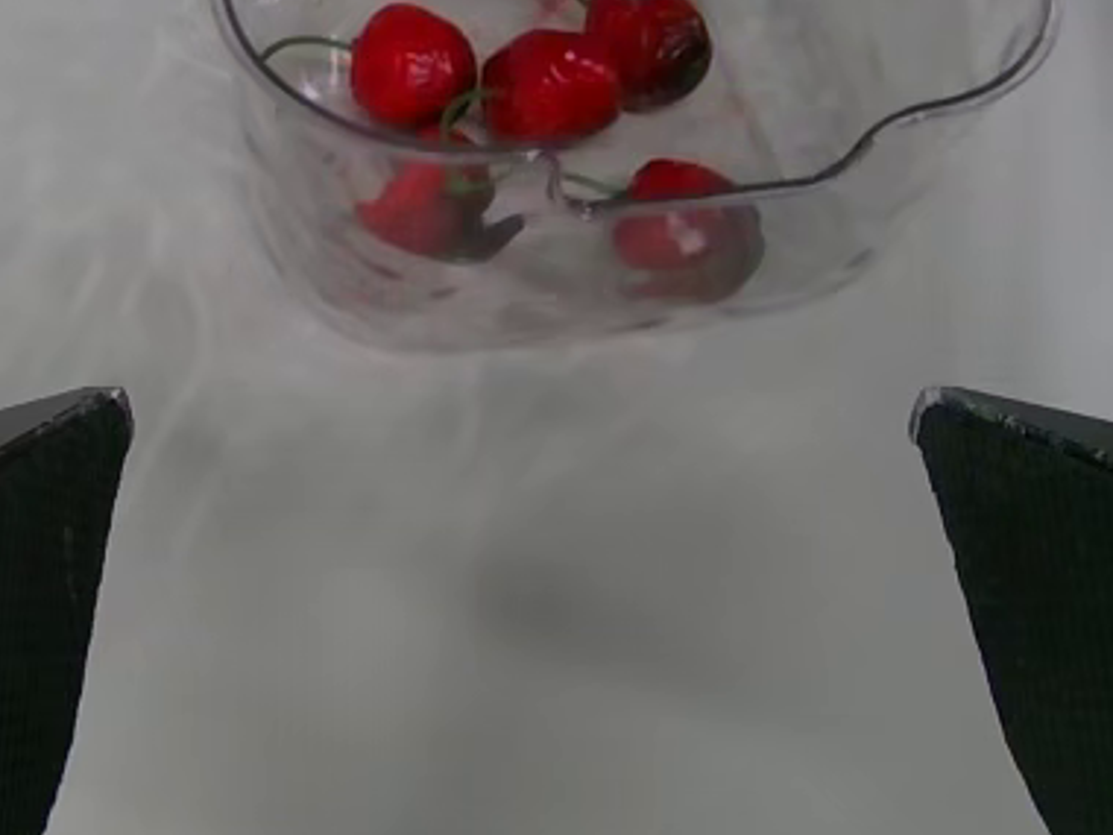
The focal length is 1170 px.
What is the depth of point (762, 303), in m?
0.26
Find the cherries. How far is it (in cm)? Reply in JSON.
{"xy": [555, 83], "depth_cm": 26.7}
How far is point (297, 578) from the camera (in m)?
0.21
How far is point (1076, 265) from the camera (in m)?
0.27
